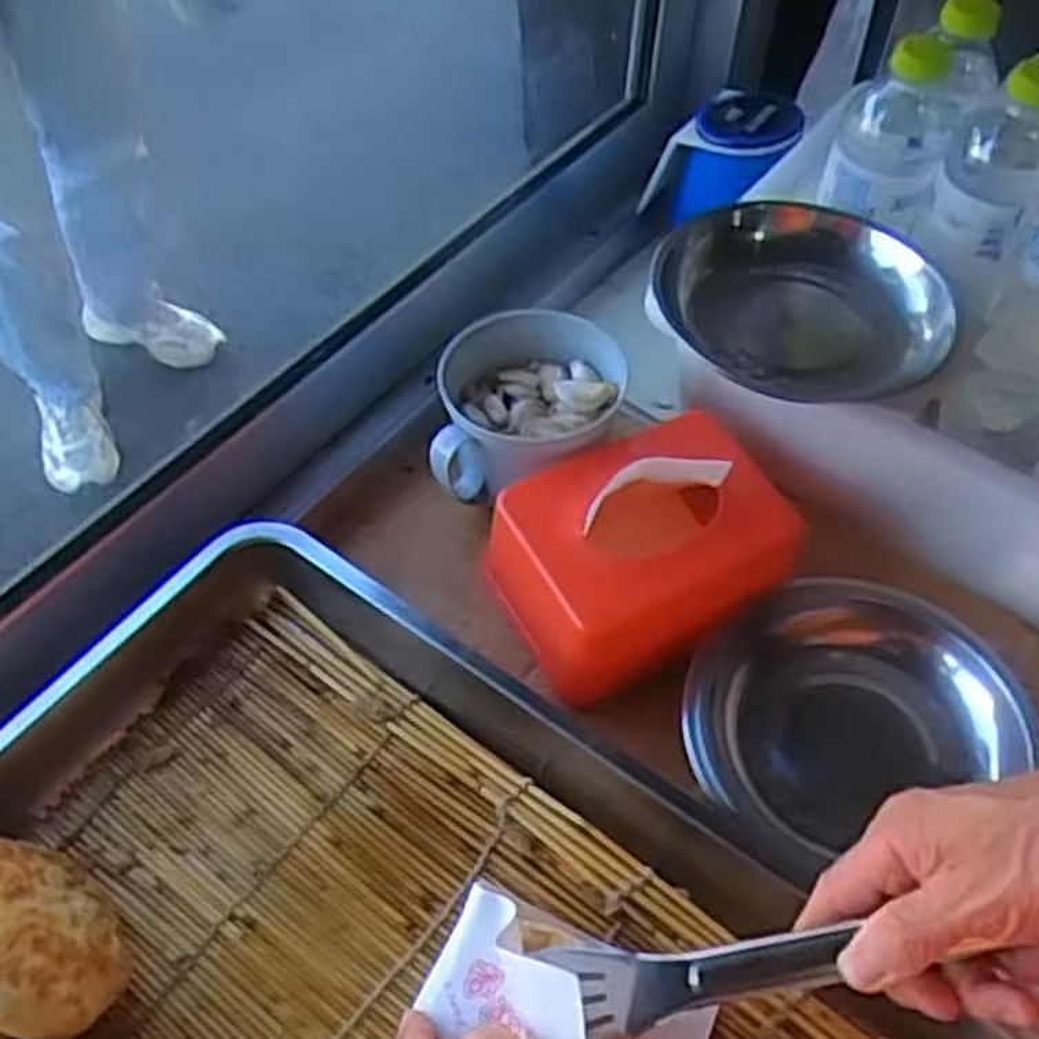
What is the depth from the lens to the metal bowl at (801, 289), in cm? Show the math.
Opposite edges: (649, 272), (957, 334)
Actual size across the view ≈ 17.6 cm
Apparent size = √((957 − 649)² + (334 − 272)²) = 314 px
Focal length ≈ 1050 px
Distance = focal length × actual size ÷ apparent size = 1050 × 17.6 ÷ 314 = 58.9 cm
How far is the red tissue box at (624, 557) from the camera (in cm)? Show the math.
Opposite edges: (509, 619), (760, 468)
Actual size across the view ≈ 16.2 cm
Apparent size = √((760 − 509)² + (619 − 468)²) = 293 px
Distance = focal length × actual size ÷ apparent size = 1050 × 16.2 ÷ 293 = 58.1 cm
